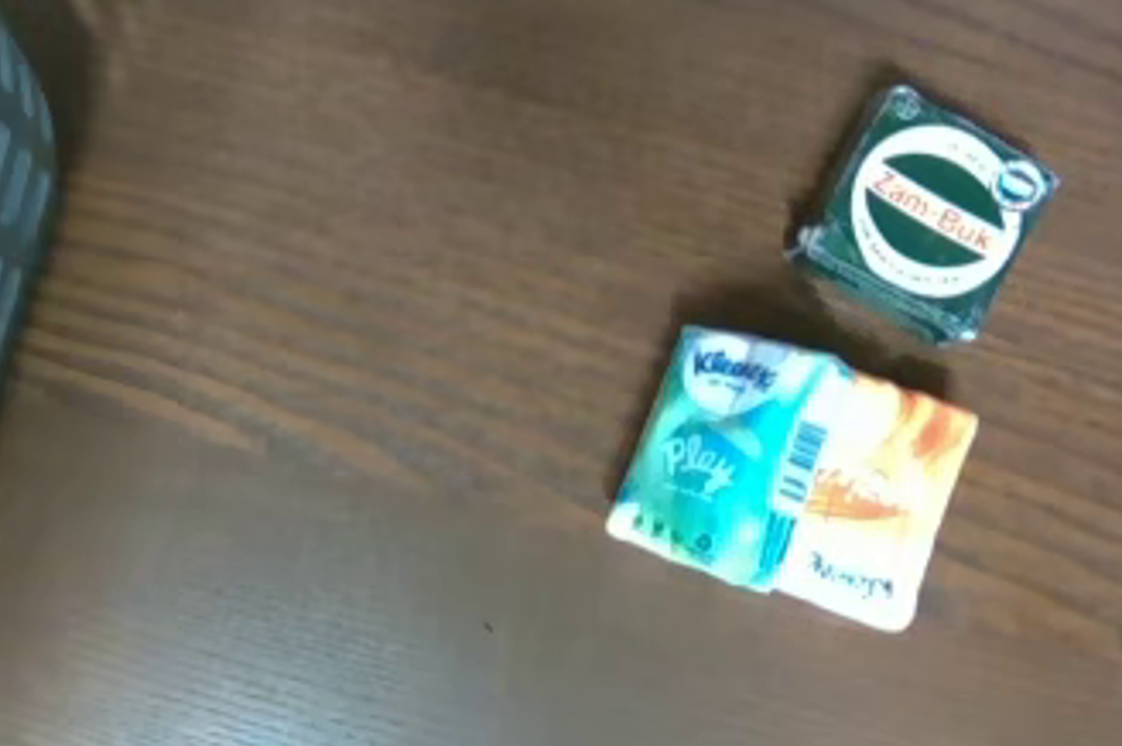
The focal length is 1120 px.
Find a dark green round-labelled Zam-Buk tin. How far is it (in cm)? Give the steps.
Position in the image: (938, 193)
Edge pixels: (876, 306), (978, 128)
Size in pixels = √((978 - 876)² + (306 - 128)²) = 205 px
True size ≈ 6.7 cm
Distance = focal length × true size / size in pixels = 1120 × 6.7 / 205 = 36.6 cm
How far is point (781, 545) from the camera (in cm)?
33.7
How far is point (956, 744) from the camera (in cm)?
37.5
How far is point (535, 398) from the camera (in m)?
0.38
